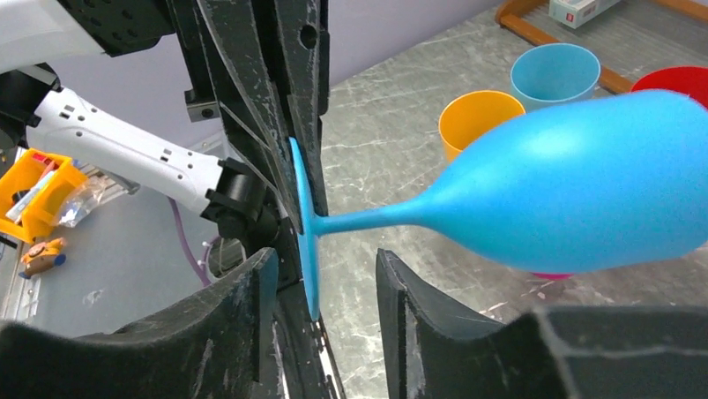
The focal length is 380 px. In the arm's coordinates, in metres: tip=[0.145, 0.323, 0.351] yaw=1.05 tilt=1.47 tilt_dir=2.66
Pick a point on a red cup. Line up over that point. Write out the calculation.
Red cup: pixel (683, 79)
Where the gripper would land: (428, 393)
Offset right in the picture ≈ 0.280 m
Offset up in the picture ≈ 0.230 m
Picture right, in the arm's axes = (cos(yaw), sin(yaw)) = (cos(1.05), sin(1.05)) = (0.498, 0.867)
Picture up, in the arm's axes = (-sin(yaw), cos(yaw)) = (-0.867, 0.498)
Move = offset right × picture right + offset up × picture up = 0.280 × (0.498, 0.867) + 0.230 × (-0.867, 0.498) = (-0.060, 0.357) m
Goal = tip + move = (0.145, 0.323) + (-0.060, 0.357) = (0.085, 0.680) m
Length of the move = √((-0.060)² + 0.357²) = 0.362 m
Already lined up (within 0.02 m)? 0.362 ≥ 0.02, so no
